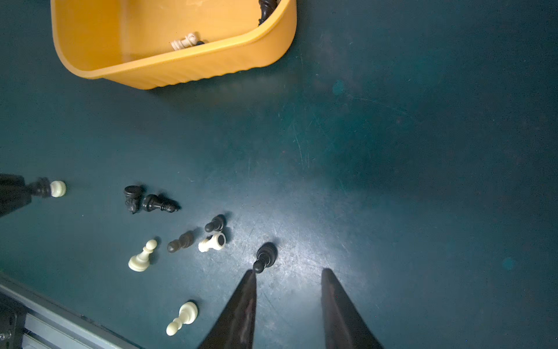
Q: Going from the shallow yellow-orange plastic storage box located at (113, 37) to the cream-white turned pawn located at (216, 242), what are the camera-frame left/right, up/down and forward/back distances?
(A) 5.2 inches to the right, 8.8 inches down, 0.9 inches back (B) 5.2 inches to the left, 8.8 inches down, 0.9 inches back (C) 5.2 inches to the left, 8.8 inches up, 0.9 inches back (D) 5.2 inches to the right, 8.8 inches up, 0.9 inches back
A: (A)
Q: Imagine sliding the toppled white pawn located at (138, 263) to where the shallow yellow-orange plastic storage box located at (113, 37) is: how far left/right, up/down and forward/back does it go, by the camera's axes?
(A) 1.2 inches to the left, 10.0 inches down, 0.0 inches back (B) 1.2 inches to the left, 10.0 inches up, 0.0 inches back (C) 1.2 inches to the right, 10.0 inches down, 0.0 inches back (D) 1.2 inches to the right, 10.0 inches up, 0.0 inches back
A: (B)
